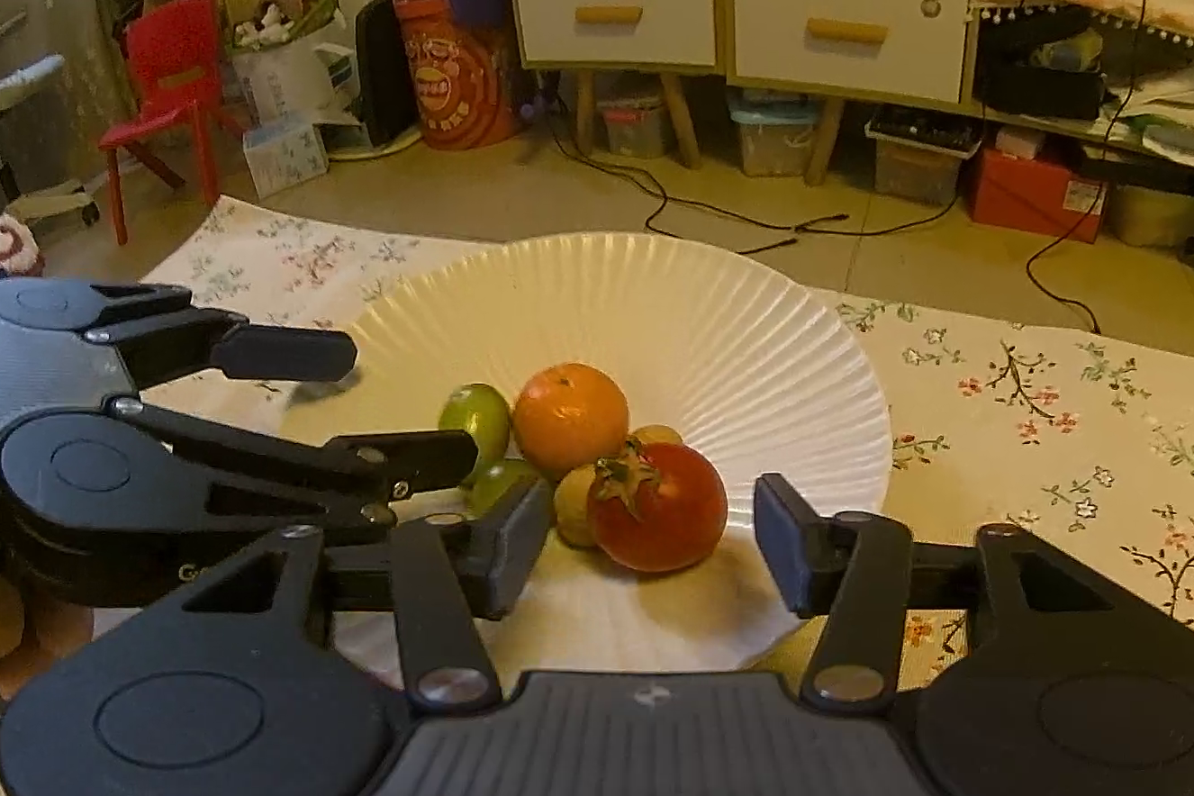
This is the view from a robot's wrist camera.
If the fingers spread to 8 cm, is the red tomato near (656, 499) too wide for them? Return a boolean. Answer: false
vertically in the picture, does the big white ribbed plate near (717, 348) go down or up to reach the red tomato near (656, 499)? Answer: down
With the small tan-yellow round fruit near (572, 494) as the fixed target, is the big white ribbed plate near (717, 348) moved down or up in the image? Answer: down
